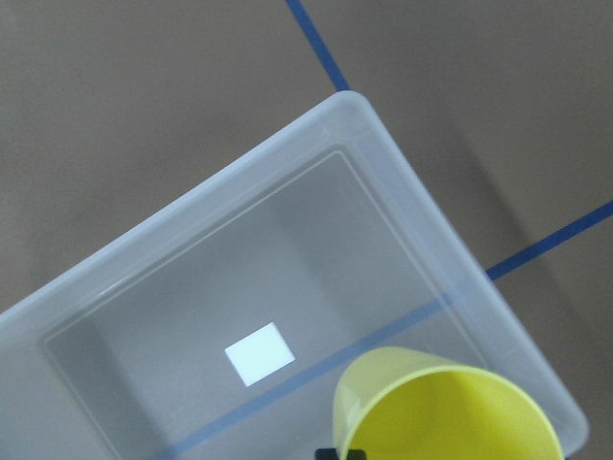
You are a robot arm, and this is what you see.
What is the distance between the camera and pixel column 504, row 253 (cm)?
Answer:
36.0 cm
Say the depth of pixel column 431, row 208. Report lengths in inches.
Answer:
10.9 in
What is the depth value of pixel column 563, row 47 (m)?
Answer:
0.358 m
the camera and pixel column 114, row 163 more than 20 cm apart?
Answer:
Yes
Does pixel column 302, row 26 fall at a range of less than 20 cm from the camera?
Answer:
No
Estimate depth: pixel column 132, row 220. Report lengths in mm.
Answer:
366 mm
